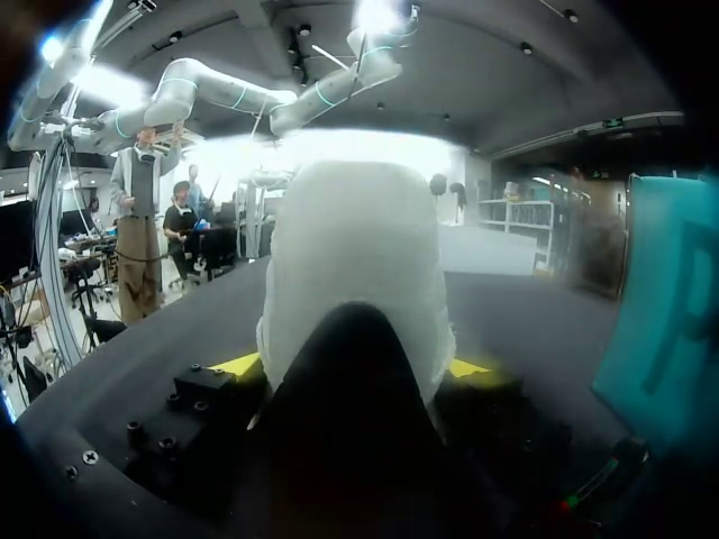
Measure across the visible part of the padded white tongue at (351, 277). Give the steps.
Actual size ≈ 6.6 cm
Edge pixels: (267, 269), (444, 286)
Size in pixels = √((444 - 267)² + (286 - 269)²) = 178 px
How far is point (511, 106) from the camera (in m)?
2.679
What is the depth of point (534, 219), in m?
2.777
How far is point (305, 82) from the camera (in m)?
2.962
